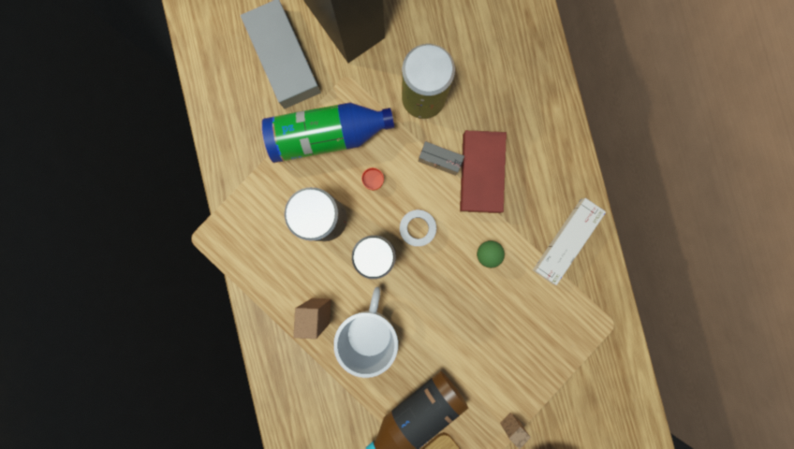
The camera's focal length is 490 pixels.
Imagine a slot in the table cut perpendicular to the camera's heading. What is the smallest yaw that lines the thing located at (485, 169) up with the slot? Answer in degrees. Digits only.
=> 87
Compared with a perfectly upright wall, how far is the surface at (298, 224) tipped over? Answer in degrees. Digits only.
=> 90
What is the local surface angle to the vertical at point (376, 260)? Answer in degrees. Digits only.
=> 90
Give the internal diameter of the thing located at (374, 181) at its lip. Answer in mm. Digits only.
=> 30
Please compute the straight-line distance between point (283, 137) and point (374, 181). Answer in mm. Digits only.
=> 144
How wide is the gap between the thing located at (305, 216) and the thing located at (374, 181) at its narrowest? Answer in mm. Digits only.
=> 42
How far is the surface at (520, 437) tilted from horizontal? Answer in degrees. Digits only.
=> 1
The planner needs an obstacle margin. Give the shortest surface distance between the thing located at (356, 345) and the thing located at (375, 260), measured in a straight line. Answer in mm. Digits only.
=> 15
